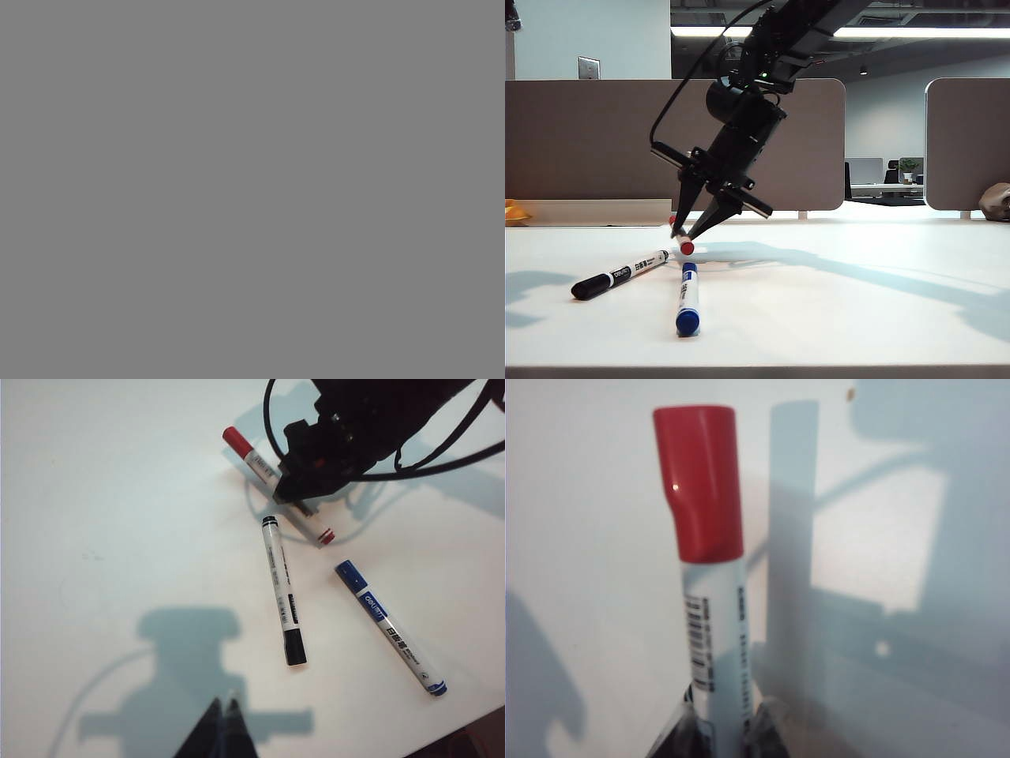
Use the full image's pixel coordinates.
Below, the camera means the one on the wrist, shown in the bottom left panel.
In the gripper's frame, the red marker at pixel 246,454 sits relative to its pointing line, up or down, at 0.01 m up.
The approach depth from the fingertips to the black marker at pixel 280,588 is about 0.23 m.
For the fingers to line up with the black marker at pixel 280,588, the hand should shift 0.03 m right.
For the fingertips to be even with the red marker at pixel 246,454, the arm must advance 0.29 m.
